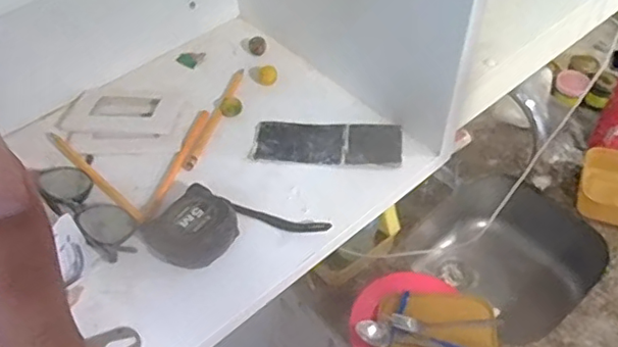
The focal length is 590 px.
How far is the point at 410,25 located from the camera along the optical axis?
525 mm

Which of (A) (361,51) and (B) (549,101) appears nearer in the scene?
(A) (361,51)

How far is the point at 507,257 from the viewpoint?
150.0cm

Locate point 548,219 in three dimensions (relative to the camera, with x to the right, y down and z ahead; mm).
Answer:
(598, 116, 1470)

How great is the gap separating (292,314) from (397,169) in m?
0.857

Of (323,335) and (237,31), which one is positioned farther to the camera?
(323,335)

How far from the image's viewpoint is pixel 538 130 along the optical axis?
3.445ft

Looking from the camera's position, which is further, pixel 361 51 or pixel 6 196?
pixel 361 51

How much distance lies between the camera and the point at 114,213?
550mm

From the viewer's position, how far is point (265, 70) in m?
0.669

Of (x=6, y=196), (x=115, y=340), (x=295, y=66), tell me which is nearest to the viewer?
(x=6, y=196)

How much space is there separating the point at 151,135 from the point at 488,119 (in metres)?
1.097

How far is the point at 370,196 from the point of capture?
56.6 cm

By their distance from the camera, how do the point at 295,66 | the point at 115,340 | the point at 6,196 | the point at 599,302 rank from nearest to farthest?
the point at 6,196, the point at 115,340, the point at 295,66, the point at 599,302

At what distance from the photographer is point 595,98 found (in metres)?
1.516

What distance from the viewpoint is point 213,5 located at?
0.885 metres

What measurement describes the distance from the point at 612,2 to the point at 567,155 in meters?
0.809

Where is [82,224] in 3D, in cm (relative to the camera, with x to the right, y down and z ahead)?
(-20.9, 4.6, 54.0)

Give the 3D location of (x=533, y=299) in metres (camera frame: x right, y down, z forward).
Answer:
(0.560, 0.314, 1.464)

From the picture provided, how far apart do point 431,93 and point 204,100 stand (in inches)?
10.16

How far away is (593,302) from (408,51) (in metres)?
0.891

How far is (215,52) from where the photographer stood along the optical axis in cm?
71.7

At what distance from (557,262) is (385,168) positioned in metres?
1.057
